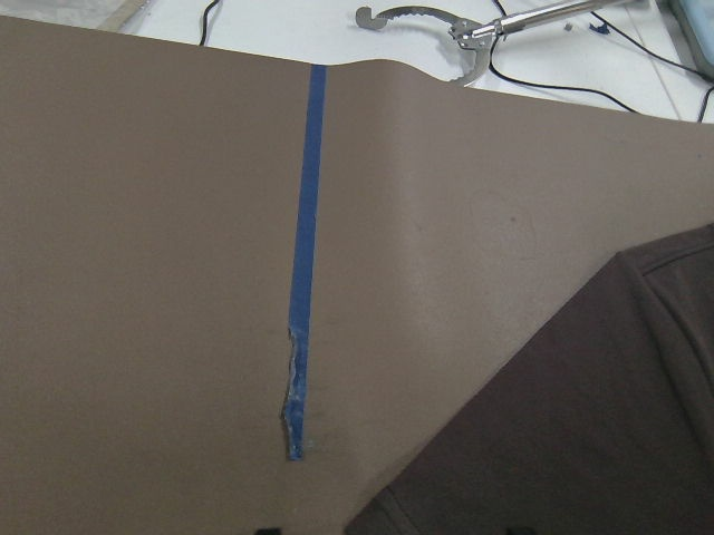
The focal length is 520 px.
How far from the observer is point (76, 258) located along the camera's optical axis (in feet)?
0.809

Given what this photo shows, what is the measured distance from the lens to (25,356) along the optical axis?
0.219 meters

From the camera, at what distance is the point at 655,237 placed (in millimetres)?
318

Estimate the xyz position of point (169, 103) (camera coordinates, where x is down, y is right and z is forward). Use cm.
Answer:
(-10.0, -11.3, 31.0)

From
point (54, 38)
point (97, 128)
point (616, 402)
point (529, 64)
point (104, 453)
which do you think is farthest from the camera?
point (529, 64)

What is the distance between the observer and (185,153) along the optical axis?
0.292 m

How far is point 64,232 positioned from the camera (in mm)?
253

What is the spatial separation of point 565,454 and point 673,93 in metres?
0.542

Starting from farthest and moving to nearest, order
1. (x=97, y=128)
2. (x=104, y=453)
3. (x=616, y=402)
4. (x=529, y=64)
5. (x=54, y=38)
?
(x=529, y=64)
(x=54, y=38)
(x=97, y=128)
(x=616, y=402)
(x=104, y=453)

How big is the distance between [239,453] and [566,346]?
0.167 metres

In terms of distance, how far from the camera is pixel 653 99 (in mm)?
588

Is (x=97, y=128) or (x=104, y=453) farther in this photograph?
(x=97, y=128)

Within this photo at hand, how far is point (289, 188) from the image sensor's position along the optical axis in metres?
0.290

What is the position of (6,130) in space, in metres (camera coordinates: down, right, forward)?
(-0.076, -0.190, 0.279)

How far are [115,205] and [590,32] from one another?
615 mm

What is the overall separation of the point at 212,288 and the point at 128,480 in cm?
9.0

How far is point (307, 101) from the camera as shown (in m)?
0.330

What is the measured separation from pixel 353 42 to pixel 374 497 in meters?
0.475

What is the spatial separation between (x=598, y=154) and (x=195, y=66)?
10.70 inches

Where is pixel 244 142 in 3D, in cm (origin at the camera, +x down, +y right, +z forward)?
(-7.5, -6.6, 30.4)

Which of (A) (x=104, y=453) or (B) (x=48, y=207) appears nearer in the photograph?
(A) (x=104, y=453)

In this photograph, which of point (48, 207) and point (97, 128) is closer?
point (48, 207)

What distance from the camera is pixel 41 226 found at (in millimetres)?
253
